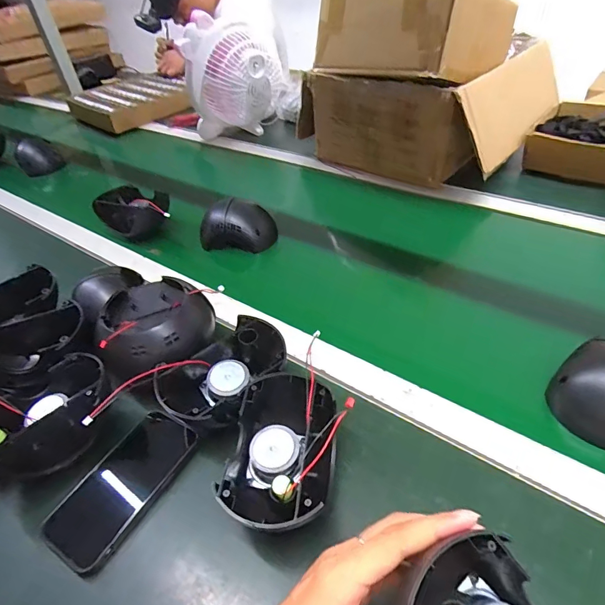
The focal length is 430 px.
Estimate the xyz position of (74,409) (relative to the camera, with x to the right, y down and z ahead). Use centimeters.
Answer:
(-22.2, 10.4, 41.7)

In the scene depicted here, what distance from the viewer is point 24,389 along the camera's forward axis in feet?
1.53

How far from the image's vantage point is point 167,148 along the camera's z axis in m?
1.36

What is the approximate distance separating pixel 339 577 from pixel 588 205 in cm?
82.0

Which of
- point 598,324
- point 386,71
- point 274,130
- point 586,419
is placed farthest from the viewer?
point 274,130

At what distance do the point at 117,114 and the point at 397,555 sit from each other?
50.15 inches

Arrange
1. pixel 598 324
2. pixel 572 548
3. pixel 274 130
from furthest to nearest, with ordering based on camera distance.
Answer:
pixel 274 130
pixel 598 324
pixel 572 548

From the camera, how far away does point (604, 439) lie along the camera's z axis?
0.40 meters

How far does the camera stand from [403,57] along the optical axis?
70.3 cm

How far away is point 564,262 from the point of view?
31.60 inches

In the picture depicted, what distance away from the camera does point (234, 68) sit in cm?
96.9

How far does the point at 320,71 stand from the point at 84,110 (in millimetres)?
840

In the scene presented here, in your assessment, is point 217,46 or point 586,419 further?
point 217,46

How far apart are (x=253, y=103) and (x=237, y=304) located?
2.075ft

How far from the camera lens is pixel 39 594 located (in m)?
0.39

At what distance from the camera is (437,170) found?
79.2cm

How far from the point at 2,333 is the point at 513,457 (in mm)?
578

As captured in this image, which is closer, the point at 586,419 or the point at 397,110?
the point at 586,419

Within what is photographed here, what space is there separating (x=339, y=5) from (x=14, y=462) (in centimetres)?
83.2

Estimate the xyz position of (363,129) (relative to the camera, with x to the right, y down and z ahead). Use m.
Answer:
(0.120, -0.341, 0.841)

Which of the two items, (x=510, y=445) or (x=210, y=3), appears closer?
(x=510, y=445)

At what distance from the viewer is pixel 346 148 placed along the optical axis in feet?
2.95

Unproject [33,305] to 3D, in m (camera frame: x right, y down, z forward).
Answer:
(-0.346, 0.004, 0.550)
